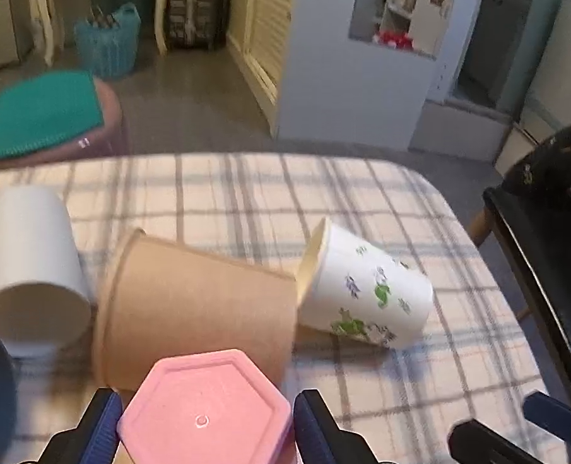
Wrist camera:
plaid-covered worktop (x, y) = (x=379, y=196)
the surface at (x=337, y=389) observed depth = 228 mm
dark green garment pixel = Not found
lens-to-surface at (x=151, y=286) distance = 161 mm
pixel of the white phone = Not found
